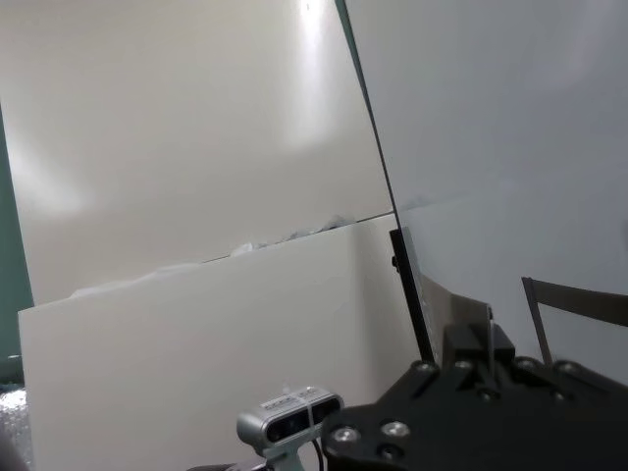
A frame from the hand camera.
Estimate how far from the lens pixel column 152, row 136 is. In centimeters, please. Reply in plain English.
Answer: Roughly 133.3 centimeters.
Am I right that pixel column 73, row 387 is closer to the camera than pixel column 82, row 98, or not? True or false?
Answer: True
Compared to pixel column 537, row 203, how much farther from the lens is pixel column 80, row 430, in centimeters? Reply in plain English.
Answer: 72.0 centimeters farther.
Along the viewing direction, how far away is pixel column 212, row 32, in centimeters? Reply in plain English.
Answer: Close to 136.6 centimeters.
